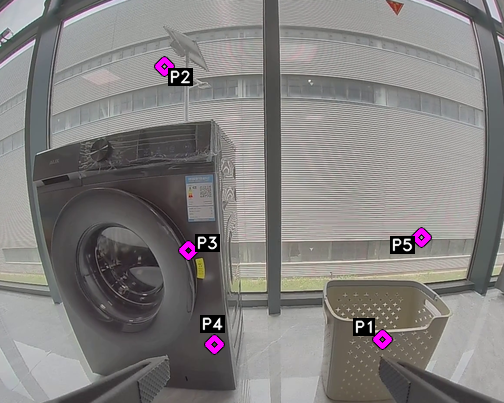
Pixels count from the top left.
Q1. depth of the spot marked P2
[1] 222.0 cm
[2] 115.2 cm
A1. 2

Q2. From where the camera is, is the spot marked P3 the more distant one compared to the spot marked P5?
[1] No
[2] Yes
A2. 1

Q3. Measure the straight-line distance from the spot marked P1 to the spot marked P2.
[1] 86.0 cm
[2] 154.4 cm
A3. 2

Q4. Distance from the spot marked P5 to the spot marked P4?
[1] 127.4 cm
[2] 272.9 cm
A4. 1

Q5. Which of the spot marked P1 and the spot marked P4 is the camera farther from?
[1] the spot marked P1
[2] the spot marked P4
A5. 2

